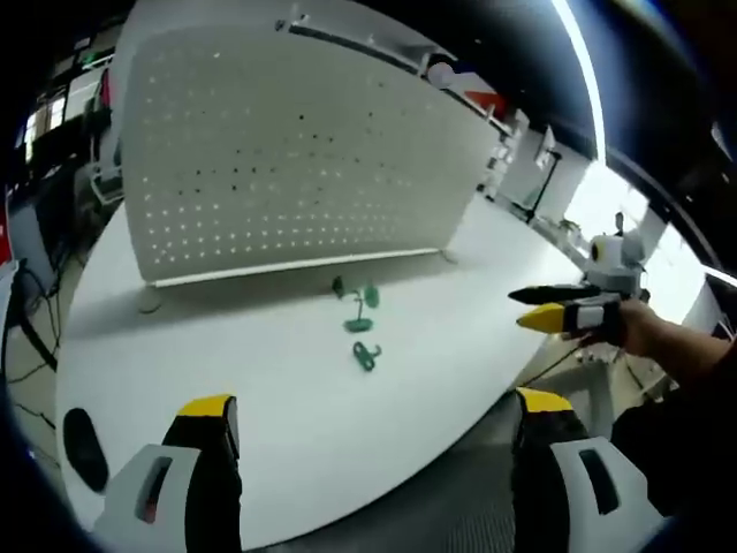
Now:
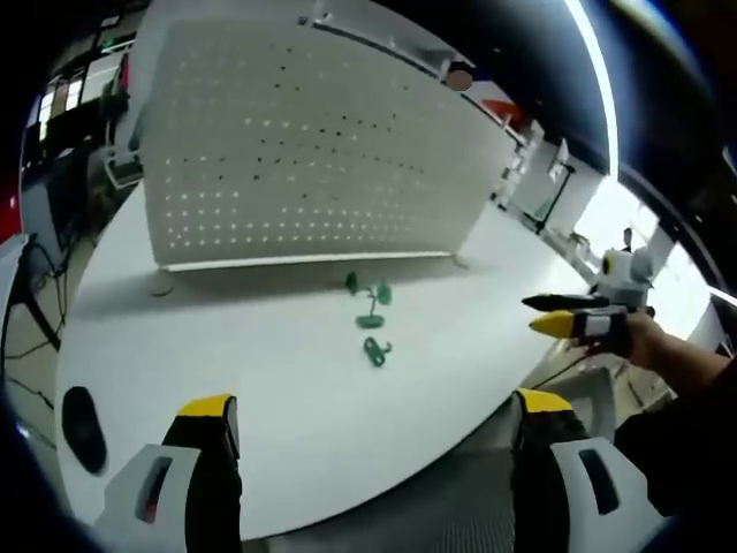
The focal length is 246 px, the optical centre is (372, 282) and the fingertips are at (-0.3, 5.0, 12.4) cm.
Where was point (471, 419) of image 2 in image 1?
[468, 418]
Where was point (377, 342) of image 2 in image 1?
[366, 346]
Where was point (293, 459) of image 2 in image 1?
[290, 466]
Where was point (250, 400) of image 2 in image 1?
[246, 408]
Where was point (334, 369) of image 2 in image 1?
[324, 376]
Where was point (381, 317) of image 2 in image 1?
[369, 320]
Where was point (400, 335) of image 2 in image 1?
[389, 337]
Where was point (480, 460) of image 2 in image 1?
[480, 456]
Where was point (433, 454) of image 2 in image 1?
[431, 454]
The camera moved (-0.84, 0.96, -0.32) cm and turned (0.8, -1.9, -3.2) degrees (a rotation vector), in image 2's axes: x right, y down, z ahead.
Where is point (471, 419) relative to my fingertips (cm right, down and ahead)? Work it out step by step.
Match in image 1: (468, 418)
Lens distortion: too large to triangulate
Depth: about 28.7 cm
Right of the camera: about 14.0 cm
Down from the camera: about 19.4 cm
Offset = (right, down, depth) - fingertips = (14.0, 19.4, 28.7) - (-0.3, 5.0, 12.4) = (14.3, 14.4, 16.3) cm
Between the fingers? no
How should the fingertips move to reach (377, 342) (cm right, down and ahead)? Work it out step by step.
Match in image 1: (366, 346)
Lens distortion: small
Without the rotation = (366, 346) rotated by (-0.8, 1.9, 3.2) degrees = (370, 349)
Parallax in x = 370 - 377 = -7 px, too small to triangulate
Depth: about 35.0 cm
Right of the camera: about 0.7 cm
Down from the camera: about 8.7 cm
Offset = (right, down, depth) - fingertips = (0.7, 8.7, 35.0) - (-0.3, 5.0, 12.4) = (1.0, 3.7, 22.6) cm
Between the fingers? no
